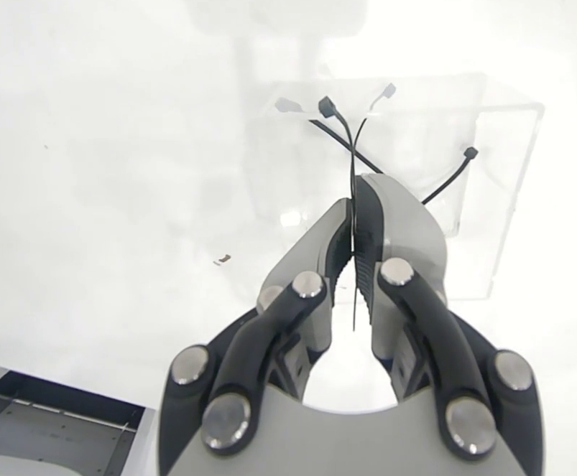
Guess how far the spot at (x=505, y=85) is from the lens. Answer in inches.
Roughly 4.5in.
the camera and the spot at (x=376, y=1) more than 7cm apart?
Yes.
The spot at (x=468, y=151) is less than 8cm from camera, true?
No.
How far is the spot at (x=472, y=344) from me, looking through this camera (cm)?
Depth: 7.2cm.
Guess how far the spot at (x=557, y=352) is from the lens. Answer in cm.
Estimated at 22.2cm.
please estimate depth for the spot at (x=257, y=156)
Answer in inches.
Approximately 6.1in.
